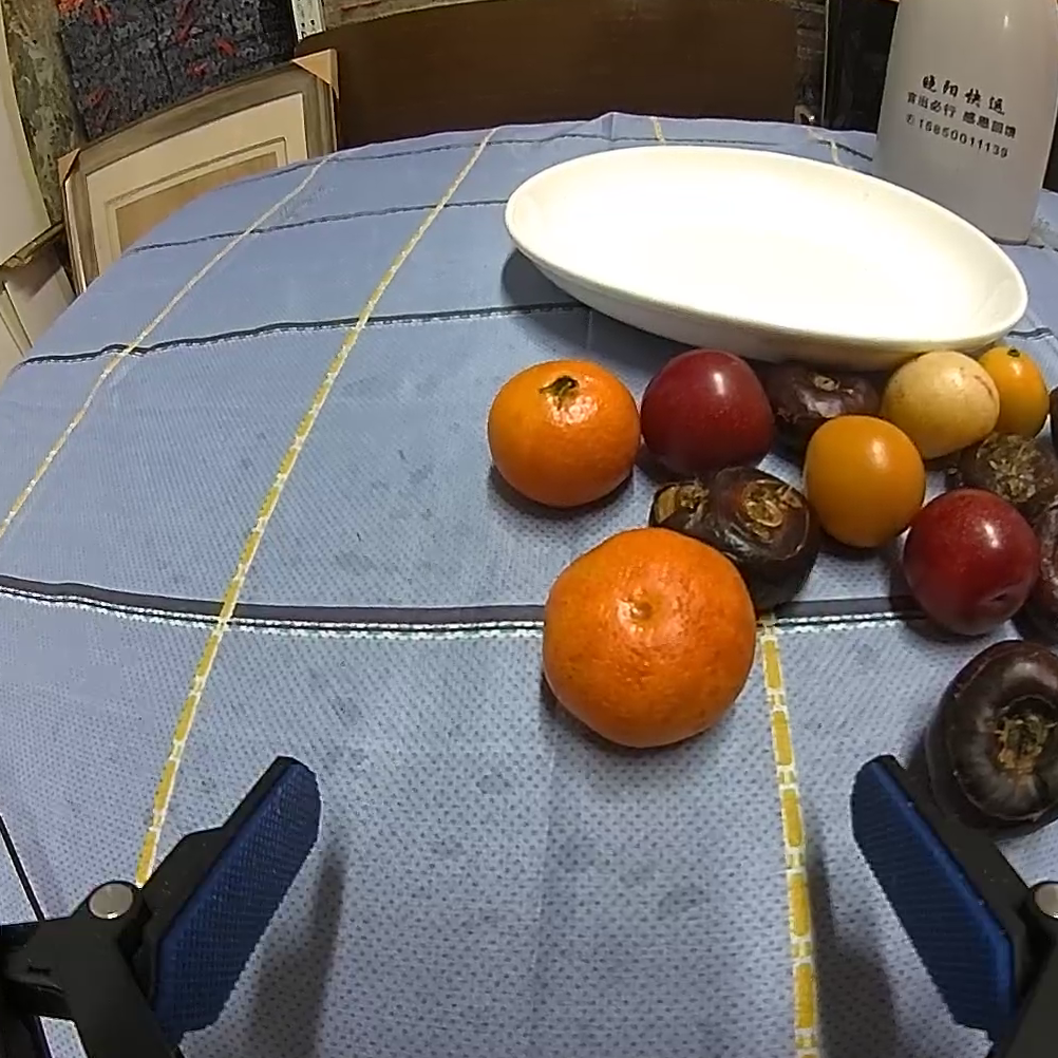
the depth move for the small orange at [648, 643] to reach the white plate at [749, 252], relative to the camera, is farther
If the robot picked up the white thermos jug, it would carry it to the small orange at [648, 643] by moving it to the left in the frame.
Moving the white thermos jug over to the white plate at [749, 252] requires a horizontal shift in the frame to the left.
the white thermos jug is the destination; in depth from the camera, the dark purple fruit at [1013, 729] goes farther
